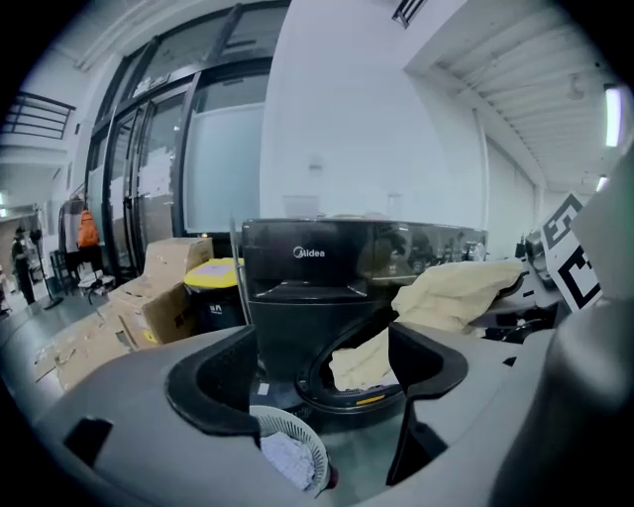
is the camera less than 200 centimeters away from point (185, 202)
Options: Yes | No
Yes
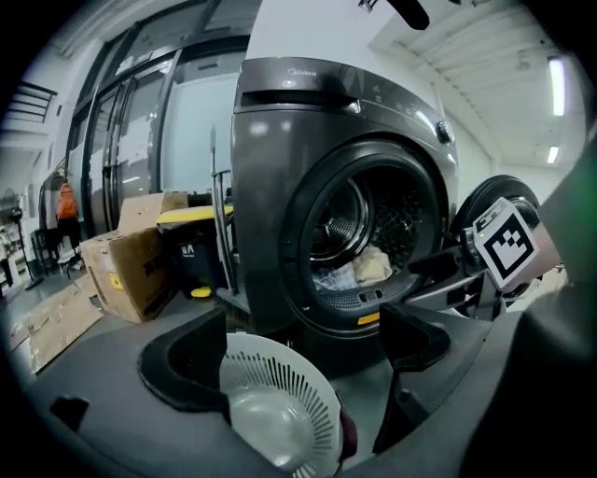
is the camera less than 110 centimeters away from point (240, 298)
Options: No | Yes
Yes
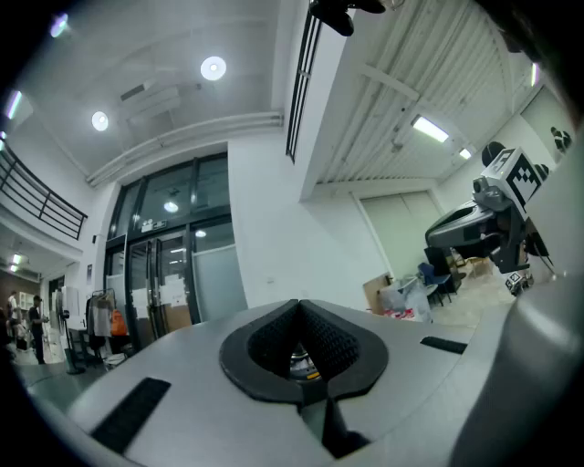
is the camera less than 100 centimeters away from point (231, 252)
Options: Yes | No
No
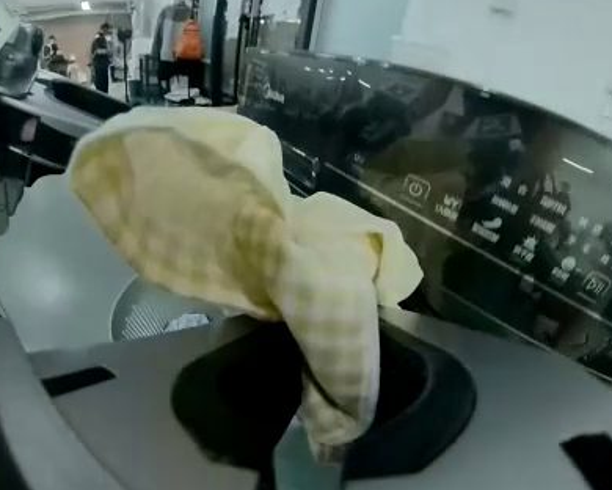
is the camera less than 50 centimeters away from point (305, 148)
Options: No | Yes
Yes
